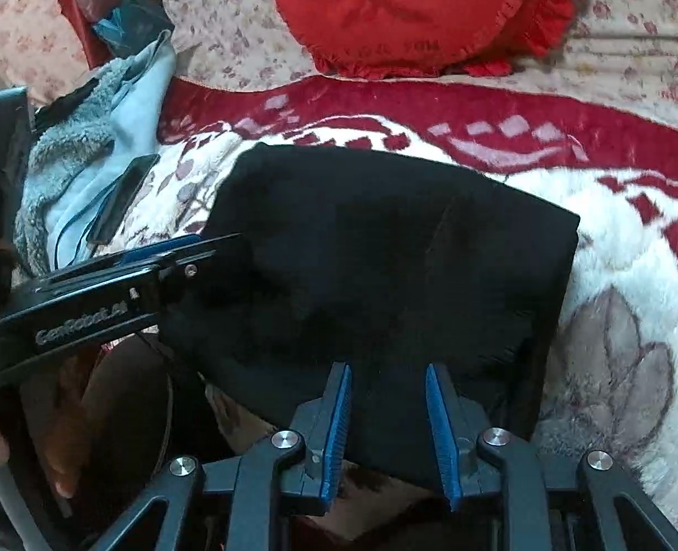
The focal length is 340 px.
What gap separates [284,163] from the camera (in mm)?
188

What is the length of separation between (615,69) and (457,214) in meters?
0.402

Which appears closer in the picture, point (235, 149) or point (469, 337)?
point (469, 337)

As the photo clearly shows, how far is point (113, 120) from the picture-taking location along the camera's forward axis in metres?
0.469

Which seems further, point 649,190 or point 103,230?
point 103,230

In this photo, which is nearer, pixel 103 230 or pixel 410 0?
pixel 410 0

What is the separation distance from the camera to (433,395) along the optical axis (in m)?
0.101

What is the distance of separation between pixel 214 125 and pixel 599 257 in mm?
484

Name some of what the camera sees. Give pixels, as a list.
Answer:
- light blue fleece garment [86, 154]

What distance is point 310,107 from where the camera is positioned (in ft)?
1.117

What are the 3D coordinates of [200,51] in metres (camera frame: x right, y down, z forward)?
(-0.327, -0.497, 0.603)

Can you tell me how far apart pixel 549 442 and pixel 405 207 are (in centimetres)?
12.2

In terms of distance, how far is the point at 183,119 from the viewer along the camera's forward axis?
1.711ft

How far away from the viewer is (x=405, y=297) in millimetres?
137

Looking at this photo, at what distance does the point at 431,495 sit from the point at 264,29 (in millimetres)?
733

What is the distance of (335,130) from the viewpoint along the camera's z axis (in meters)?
0.289

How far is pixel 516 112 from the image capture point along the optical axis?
22.9cm

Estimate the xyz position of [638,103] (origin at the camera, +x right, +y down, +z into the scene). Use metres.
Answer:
(0.344, -0.214, 0.250)
